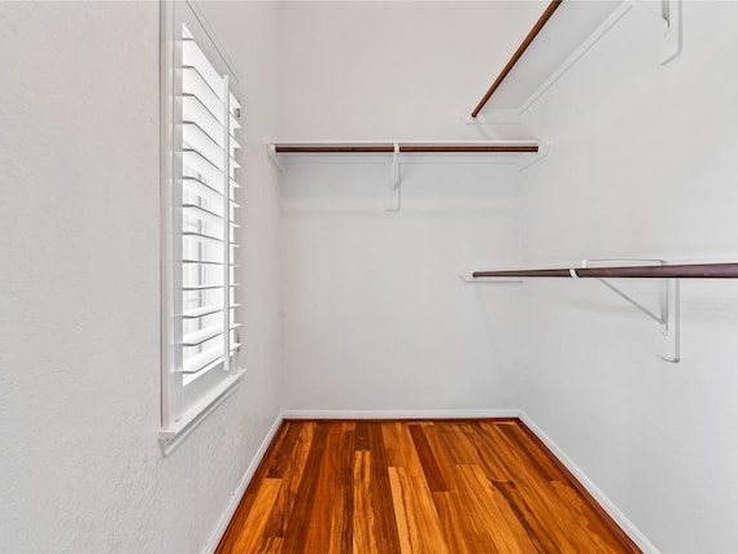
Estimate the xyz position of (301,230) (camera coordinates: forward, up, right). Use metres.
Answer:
(2.43, 0.29, -0.42)

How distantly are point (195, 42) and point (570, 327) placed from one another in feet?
6.18

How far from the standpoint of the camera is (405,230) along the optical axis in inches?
97.0

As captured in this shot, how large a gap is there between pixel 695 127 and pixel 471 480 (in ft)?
5.04

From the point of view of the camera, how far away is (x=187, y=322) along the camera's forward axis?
3.95 ft

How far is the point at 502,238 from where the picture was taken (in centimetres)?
250

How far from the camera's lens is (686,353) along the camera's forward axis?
4.01 feet

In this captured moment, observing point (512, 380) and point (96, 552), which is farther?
point (512, 380)

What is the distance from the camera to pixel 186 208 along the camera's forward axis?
1.09 metres

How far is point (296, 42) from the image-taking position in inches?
94.4

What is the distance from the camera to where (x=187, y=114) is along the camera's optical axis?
1.11 metres

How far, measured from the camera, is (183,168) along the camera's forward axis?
1.08 meters

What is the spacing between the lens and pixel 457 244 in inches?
97.9

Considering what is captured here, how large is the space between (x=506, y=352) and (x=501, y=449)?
613mm

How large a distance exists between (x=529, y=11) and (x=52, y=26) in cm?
256

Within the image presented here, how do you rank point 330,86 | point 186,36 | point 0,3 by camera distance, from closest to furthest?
point 0,3 < point 186,36 < point 330,86

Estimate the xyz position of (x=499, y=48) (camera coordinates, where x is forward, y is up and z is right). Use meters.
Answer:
(2.46, 1.39, 0.79)

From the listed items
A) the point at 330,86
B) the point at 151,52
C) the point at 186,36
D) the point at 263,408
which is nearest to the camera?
the point at 151,52

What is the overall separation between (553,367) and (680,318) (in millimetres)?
933

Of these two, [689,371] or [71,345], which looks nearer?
[71,345]

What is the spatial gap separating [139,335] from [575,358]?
1.80 metres

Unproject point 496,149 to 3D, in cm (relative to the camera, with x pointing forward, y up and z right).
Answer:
(223, 70, 70)

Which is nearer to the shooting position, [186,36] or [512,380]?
[186,36]
